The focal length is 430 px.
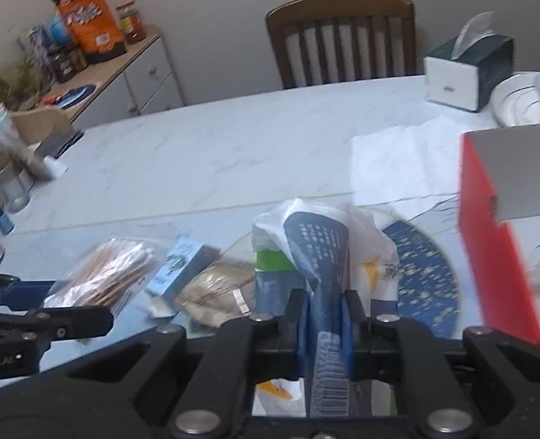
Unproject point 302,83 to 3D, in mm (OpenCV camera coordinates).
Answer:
(100, -445, 1348)

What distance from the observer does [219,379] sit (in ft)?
0.234

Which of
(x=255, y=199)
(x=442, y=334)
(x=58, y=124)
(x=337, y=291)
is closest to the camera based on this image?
(x=337, y=291)

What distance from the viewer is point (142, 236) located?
0.514m

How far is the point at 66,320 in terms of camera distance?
0.680 ft

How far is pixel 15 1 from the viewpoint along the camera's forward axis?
1.014 metres

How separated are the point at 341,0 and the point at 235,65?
414 mm

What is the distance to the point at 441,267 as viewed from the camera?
0.366 m

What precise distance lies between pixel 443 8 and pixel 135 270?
49.43 inches

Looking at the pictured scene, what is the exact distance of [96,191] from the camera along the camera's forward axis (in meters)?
0.628

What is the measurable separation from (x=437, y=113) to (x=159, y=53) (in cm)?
101.4

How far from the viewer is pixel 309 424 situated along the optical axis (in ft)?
0.190

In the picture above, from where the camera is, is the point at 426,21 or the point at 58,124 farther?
the point at 426,21

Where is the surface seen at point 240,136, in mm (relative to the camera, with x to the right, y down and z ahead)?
(-46, -125, 639)

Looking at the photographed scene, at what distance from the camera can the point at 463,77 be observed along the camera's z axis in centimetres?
51.7

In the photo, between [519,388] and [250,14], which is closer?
[519,388]

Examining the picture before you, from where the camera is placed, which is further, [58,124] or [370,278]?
[58,124]

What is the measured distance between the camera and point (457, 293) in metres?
0.339

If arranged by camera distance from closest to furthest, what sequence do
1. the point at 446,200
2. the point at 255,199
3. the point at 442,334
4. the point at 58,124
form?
the point at 442,334
the point at 446,200
the point at 255,199
the point at 58,124

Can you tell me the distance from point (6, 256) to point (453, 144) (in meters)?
0.657

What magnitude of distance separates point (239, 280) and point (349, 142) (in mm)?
284

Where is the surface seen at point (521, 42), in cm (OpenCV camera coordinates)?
(80.6, -57.9, 112.7)

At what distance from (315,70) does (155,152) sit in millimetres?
818
